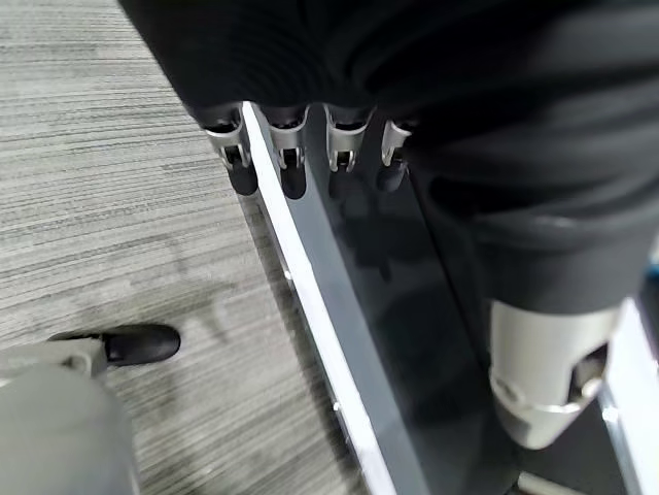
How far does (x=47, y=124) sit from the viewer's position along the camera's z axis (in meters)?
0.552

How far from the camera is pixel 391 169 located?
6.00 inches

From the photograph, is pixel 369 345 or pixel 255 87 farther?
pixel 369 345

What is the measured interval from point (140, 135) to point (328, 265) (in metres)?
0.438

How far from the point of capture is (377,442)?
56.3 centimetres

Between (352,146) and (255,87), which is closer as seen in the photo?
(255,87)

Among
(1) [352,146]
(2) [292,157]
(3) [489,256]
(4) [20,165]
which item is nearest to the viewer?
(3) [489,256]

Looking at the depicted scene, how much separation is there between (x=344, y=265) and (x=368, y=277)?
55mm

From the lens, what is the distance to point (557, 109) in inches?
1.68

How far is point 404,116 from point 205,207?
65.3 cm

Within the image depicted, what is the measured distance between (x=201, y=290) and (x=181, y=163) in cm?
25.5

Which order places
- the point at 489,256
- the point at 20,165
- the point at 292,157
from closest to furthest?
the point at 489,256 < the point at 292,157 < the point at 20,165

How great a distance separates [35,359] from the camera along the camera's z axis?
251 mm

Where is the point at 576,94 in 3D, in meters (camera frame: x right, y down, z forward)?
(0.031, -0.022, 0.041)

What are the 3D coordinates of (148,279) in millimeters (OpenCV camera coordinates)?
(-338, 25, 582)

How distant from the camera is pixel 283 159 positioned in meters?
0.172

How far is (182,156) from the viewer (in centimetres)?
64.5

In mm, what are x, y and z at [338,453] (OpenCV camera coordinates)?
(3, 399, 691)

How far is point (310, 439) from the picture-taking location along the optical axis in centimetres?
66.7

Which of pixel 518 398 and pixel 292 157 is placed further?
pixel 292 157

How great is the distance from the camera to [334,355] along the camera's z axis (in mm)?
551

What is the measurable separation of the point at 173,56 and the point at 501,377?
3.84 inches

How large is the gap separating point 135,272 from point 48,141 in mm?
262
